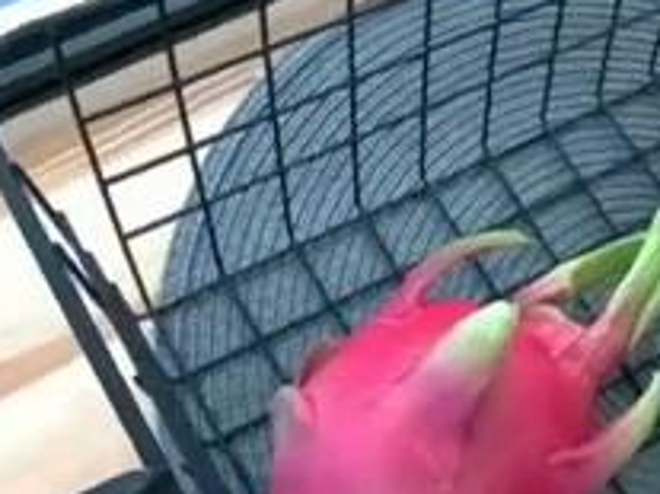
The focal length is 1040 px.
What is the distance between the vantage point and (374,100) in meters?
0.422

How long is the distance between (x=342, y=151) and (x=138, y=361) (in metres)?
0.116

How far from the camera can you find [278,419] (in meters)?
0.299

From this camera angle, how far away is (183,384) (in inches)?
14.58

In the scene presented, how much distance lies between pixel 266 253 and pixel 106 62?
99 millimetres

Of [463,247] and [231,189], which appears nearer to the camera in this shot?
[463,247]

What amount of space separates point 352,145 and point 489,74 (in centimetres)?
5.8

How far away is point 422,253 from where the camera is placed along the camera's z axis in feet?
1.300

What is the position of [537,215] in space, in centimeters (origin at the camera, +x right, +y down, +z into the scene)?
(8.2, -1.2, 40.4)

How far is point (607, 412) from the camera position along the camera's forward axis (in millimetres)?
371

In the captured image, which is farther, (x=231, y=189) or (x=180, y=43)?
(x=180, y=43)

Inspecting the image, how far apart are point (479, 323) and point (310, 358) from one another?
0.263 ft

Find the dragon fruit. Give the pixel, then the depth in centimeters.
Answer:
[451,454], 27.0 centimeters

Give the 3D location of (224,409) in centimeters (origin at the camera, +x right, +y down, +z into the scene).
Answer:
(-3.6, 5.7, 36.7)

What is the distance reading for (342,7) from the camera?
17.42 inches

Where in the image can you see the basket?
[173,425]

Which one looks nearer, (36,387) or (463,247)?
(463,247)

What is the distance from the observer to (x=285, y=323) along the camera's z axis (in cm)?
38.1

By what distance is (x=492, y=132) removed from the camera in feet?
1.373
